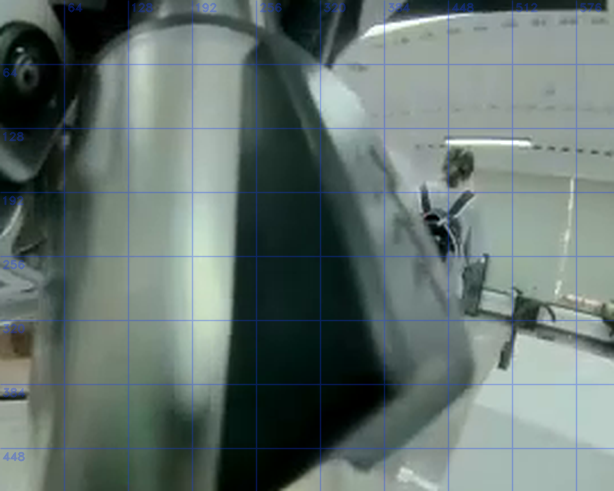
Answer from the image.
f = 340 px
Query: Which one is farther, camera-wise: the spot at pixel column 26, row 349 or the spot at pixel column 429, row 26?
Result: the spot at pixel column 429, row 26
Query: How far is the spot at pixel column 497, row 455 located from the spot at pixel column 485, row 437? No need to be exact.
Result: about 69 millimetres
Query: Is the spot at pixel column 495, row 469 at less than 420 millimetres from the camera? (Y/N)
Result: N
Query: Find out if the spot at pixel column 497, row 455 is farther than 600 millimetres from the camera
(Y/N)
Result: Y
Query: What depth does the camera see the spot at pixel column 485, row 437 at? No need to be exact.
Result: about 979 millimetres
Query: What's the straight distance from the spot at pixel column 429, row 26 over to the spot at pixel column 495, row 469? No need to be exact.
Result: about 2976 millimetres
